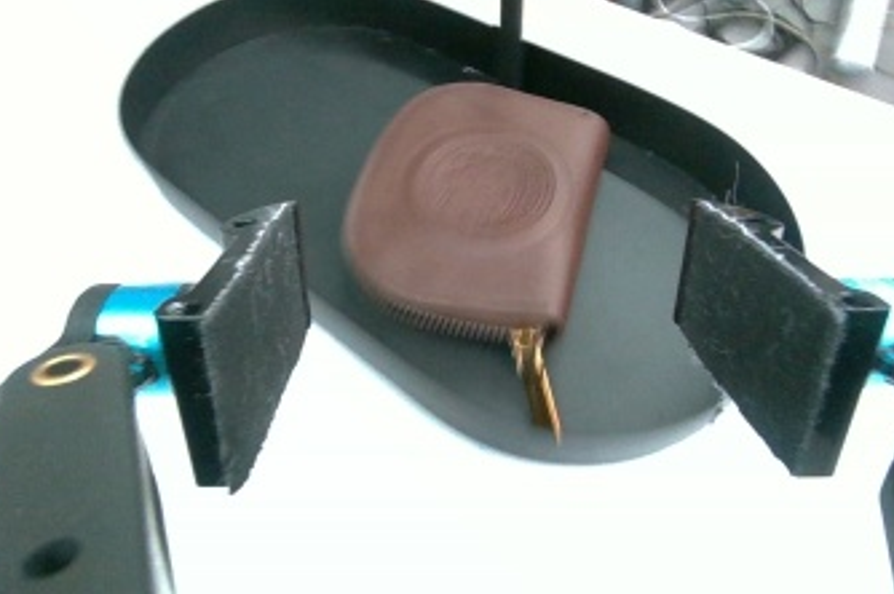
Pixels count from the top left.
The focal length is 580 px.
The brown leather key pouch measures 86 mm across.
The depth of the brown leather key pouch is 203 mm.
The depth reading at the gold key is 187 mm.
